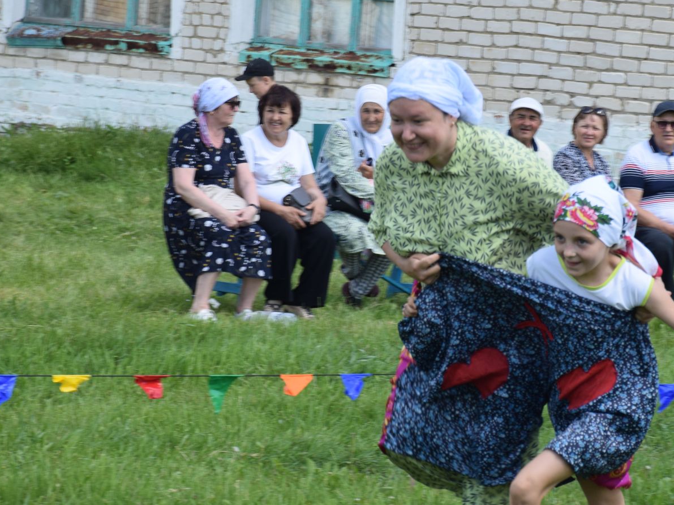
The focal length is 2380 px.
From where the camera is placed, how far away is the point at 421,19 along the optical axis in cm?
2378

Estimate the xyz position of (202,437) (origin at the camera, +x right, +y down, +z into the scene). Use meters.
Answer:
(-0.58, 0.81, 10.42)

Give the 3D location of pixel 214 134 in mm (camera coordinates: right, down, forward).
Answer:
(-786, -757, 15330)

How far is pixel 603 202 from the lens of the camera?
7038 millimetres

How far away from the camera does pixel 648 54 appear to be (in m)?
22.3

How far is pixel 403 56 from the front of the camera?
24025 millimetres

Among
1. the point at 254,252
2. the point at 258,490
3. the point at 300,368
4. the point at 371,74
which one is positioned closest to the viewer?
the point at 258,490

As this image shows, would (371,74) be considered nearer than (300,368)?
No

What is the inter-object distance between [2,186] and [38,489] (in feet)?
46.3

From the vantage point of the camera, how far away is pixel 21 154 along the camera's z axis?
2435cm

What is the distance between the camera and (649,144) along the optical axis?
16.2 meters

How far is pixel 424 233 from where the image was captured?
25.0ft

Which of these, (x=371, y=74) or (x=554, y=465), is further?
(x=371, y=74)

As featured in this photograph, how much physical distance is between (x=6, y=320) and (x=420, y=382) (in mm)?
6624

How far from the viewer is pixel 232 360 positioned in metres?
12.5

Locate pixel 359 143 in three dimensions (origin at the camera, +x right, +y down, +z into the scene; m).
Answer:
(0.16, -0.77, 16.90)

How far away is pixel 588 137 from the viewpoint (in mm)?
16666

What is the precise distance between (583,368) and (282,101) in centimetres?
886

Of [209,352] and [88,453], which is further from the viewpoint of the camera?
[209,352]

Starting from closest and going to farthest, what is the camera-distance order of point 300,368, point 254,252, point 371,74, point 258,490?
1. point 258,490
2. point 300,368
3. point 254,252
4. point 371,74

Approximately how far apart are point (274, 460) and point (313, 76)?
14.8 m

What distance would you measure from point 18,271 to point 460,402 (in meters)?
9.81

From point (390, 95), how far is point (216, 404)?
114 inches
